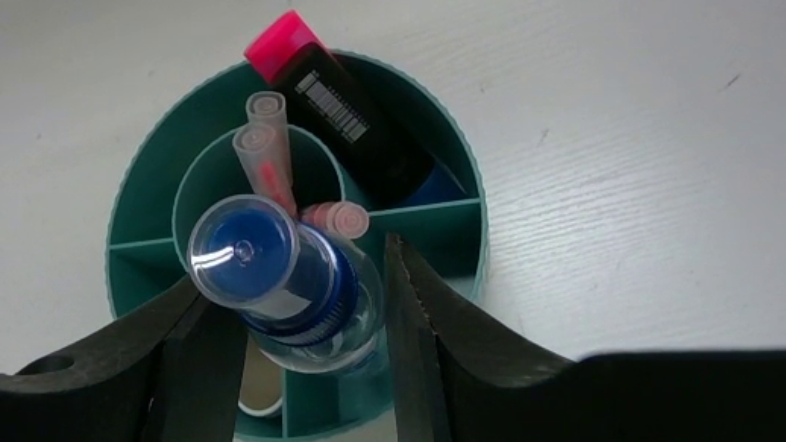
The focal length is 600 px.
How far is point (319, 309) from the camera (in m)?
0.114
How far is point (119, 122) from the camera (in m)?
0.378
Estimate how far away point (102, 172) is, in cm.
36.8
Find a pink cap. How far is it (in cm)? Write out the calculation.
Position in the image: (273, 47)
Endpoints: (253, 67), (305, 25)
Apparent size = sqrt((305 - 253)^2 + (67 - 25)^2) = 67 px
Real size: about 2.5 cm
Depth = focal length * real size / apparent size = 600 * 2.5 / 67 = 22.4 cm
